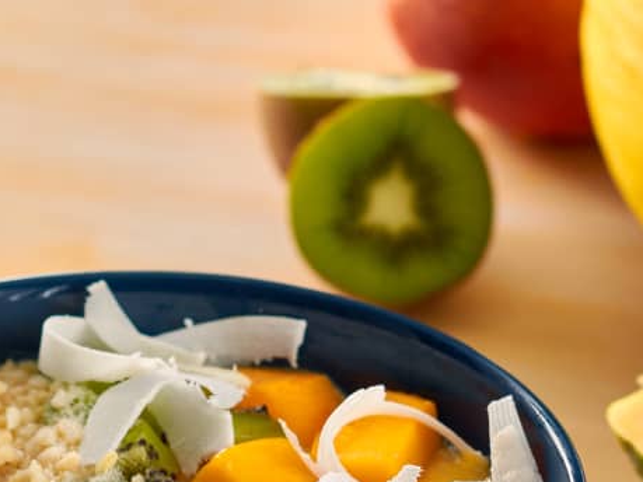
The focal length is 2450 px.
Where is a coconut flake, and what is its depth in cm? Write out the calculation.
Position in the image: (374, 408)
Edge pixels: (322, 428), (451, 429)
Size in the image = √((451 − 322)² + (429 − 428)²) = 129 px
Actual size ≈ 2.4 cm
Depth = focal length × actual size ÷ size in the image = 2450 × 2.4 ÷ 129 = 45.6 cm
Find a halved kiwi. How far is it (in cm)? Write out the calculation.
Position in the image: (390, 199)
Edge pixels: (324, 119), (455, 280)
Size in the image = √((455 − 324)² + (280 − 119)²) = 208 px
Actual size ≈ 5.4 cm
Depth = focal length × actual size ÷ size in the image = 2450 × 5.4 ÷ 208 = 63.6 cm
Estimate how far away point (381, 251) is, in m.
0.636
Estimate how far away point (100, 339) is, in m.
0.494
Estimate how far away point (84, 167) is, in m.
0.731
